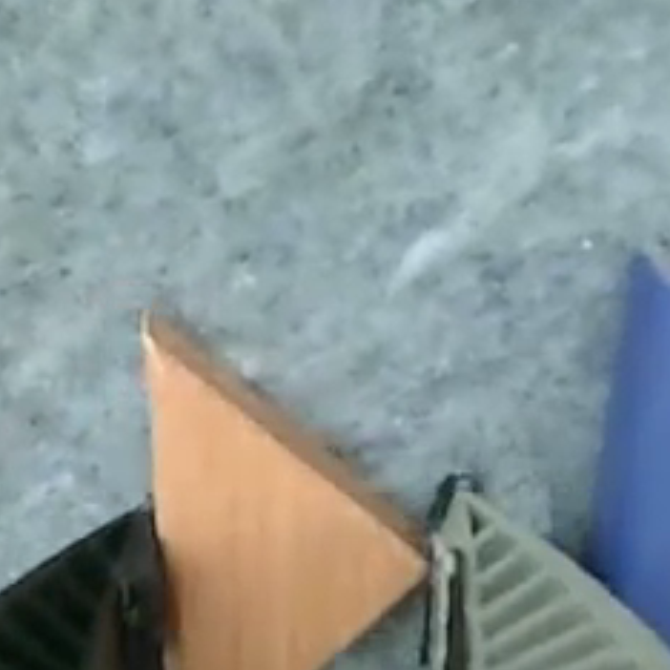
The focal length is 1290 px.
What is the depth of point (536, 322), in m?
0.113
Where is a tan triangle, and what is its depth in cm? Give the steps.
Position in the image: (250, 528)
Opposite edges: (162, 542), (419, 522)
Size in the image = sqrt((419 - 162)^2 + (542 - 522)^2) = 258 px
Actual size ≈ 2.4 cm
Distance from the camera = focal length * actual size / size in the image = 1290 * 2.4 / 258 = 12.0 cm
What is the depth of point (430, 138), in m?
0.106
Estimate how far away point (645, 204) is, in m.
0.109
